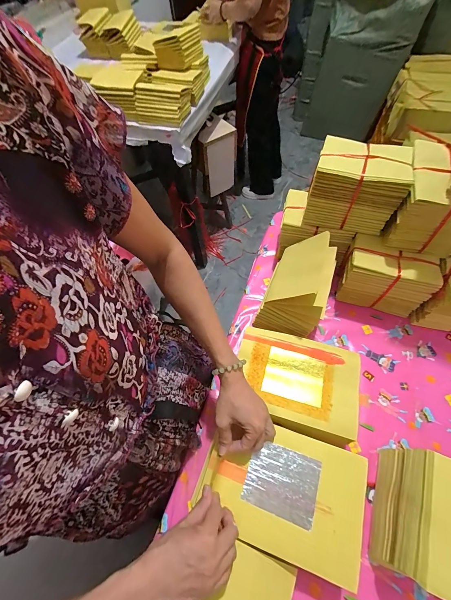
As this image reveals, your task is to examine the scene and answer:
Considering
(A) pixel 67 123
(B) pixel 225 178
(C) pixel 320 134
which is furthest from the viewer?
(C) pixel 320 134

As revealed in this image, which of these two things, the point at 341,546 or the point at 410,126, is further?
the point at 410,126

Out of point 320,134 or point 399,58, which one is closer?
point 399,58

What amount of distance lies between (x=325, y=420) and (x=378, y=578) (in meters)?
0.241

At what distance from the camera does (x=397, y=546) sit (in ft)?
1.202

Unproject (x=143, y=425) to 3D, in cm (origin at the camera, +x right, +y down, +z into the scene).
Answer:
(-11.0, 17.0, 35.2)

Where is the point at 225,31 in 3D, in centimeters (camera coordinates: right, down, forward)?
(0.1, -129.1, 125.8)

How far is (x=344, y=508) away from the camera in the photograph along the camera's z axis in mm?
385

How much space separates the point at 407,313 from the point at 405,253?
0.140 meters

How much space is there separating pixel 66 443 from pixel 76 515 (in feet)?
0.624

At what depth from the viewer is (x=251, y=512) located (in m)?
0.393

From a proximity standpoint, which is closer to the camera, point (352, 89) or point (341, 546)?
point (341, 546)

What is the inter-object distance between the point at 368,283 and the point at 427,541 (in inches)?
16.22

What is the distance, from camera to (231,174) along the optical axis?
1417mm

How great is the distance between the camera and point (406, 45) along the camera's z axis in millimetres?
1495

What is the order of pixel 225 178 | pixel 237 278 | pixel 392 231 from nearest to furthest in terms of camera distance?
pixel 392 231, pixel 225 178, pixel 237 278

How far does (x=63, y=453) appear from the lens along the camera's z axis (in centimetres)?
21.5

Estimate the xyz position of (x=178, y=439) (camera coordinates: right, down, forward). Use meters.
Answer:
(-0.074, 0.219, 0.411)

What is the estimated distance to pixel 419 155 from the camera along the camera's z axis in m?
0.487

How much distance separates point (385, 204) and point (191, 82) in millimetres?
855

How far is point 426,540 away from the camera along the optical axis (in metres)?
0.345

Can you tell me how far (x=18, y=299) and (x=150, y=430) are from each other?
0.874 ft

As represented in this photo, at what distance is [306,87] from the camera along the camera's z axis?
217.9 centimetres
